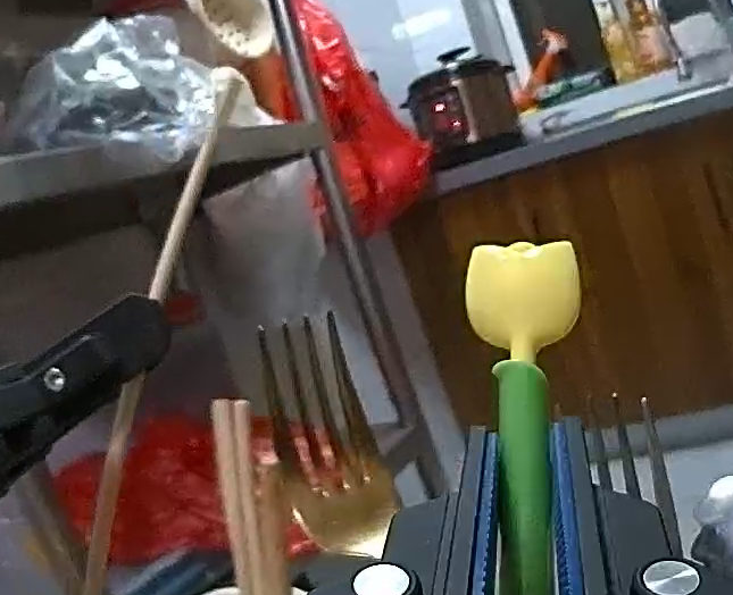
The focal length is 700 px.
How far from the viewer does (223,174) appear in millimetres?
879

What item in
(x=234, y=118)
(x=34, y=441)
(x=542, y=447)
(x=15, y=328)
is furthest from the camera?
(x=15, y=328)

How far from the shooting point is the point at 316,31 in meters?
1.472

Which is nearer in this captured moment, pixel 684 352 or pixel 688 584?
pixel 688 584

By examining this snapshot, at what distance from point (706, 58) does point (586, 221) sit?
24.69 inches

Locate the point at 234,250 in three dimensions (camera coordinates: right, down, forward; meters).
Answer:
(-0.209, -0.072, 1.087)

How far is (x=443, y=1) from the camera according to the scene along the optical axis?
1958mm

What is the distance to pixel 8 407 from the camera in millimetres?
133

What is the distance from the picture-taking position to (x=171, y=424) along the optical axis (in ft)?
2.552

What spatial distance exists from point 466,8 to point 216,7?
93.0 cm

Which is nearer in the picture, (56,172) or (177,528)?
(56,172)

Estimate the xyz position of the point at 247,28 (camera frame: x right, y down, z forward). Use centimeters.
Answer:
(-26.4, -54.1, 135.7)

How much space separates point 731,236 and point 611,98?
71.3 centimetres

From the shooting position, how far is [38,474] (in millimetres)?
508

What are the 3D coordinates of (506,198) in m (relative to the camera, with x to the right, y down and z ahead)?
(0.316, -0.228, 1.567)

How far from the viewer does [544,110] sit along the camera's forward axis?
2.015 m

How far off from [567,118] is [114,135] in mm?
1555

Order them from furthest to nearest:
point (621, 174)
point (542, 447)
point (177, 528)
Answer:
point (621, 174) > point (177, 528) > point (542, 447)

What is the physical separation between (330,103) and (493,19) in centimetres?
95.7

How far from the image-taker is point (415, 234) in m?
1.714

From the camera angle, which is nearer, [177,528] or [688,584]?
[688,584]

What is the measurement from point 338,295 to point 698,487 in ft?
2.870

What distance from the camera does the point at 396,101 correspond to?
190.8 centimetres
